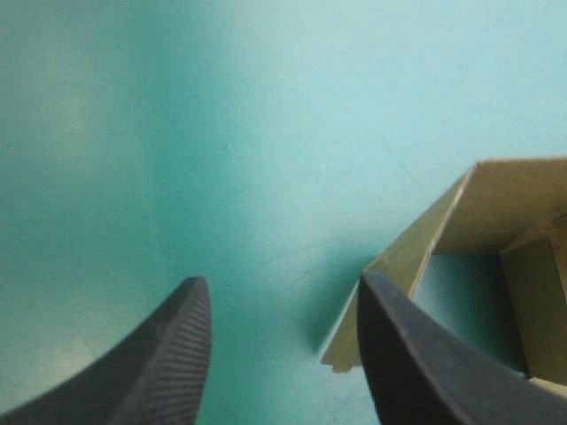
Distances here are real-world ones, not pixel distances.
Euclidean distance the spot at x=42, y=314 to the spot at x=138, y=290 ... 3.0 in.
the spot at x=159, y=373 depth value ... 3.0 in.
camera range to the spot at x=520, y=146 ... 15.1 in.
the spot at x=42, y=314 vs the spot at x=561, y=78 farther ... The spot at x=561, y=78.
